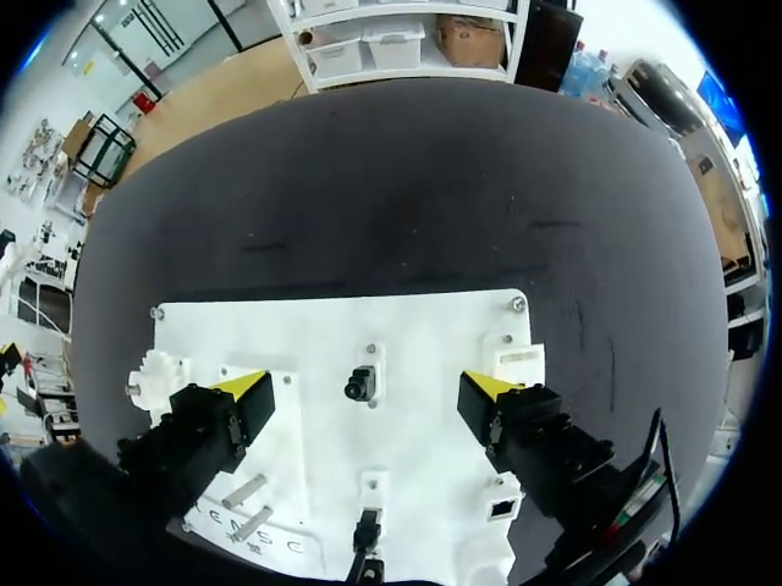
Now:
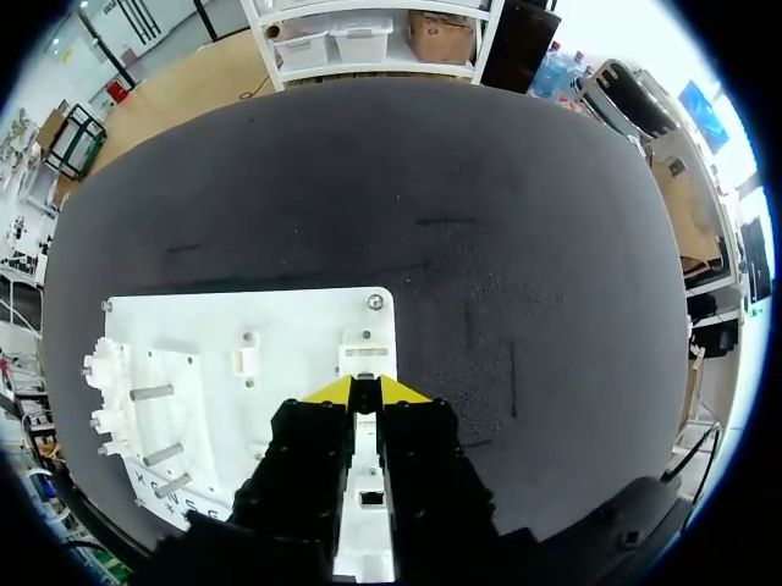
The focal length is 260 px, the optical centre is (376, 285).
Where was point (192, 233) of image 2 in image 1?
[276, 231]
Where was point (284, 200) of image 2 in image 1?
[394, 197]
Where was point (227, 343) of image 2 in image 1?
[340, 357]
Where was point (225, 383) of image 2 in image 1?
[333, 405]
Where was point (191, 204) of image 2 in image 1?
[270, 198]
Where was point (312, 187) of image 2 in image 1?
[424, 184]
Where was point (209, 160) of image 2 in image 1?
[287, 152]
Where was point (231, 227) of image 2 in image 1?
[331, 224]
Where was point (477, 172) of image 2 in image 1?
[570, 178]
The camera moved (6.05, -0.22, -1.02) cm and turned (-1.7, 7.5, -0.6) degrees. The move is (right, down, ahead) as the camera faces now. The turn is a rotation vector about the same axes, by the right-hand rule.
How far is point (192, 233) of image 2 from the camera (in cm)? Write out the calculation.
Match in image 1: (276, 231)
Lens distortion: too large to triangulate
Estimated depth ≈ 17.7 cm
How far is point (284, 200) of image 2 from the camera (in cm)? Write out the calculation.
Match in image 1: (394, 197)
Lens distortion: too large to triangulate
Estimated depth ≈ 18.1 cm
